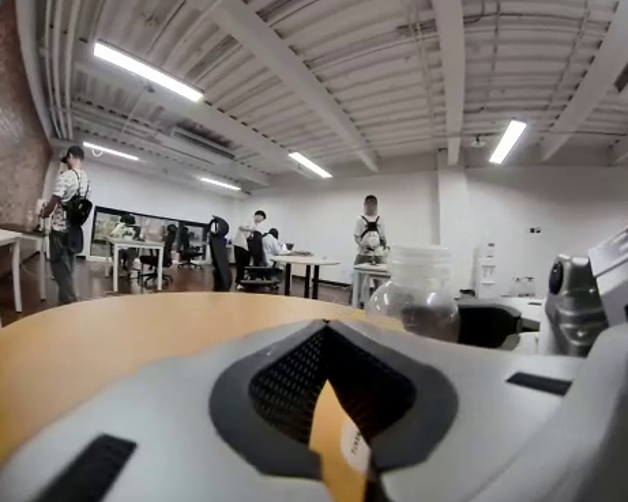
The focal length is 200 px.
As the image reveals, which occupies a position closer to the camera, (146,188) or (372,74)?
(372,74)

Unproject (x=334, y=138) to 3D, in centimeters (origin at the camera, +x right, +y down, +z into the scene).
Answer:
(36.9, -204.4, 334.4)

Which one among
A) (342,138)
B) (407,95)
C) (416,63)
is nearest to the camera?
(416,63)

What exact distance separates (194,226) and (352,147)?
4391 millimetres

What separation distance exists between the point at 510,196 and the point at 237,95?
4783 millimetres

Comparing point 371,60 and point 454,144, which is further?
point 454,144

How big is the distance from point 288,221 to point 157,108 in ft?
12.148

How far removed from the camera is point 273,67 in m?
1.488

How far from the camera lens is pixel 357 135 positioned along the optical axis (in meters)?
3.010

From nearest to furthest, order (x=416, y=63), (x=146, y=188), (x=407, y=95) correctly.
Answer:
1. (x=416, y=63)
2. (x=407, y=95)
3. (x=146, y=188)

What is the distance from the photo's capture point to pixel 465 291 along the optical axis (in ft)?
9.789

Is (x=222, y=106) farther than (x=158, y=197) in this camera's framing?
No

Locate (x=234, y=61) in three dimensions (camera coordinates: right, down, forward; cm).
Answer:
(-91.9, -208.7, 163.7)

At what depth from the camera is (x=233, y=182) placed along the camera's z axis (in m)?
4.979

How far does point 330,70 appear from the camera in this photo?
5.804 ft

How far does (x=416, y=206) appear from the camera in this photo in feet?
12.114

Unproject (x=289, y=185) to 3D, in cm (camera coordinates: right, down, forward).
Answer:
(-64.8, -170.4, 514.4)

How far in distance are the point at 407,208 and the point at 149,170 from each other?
5.784m

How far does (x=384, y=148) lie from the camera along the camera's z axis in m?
3.581

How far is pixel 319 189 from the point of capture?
4724 millimetres

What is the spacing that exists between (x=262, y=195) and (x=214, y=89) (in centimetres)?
358.4

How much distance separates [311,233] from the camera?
485.4cm

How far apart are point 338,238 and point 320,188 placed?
1291mm
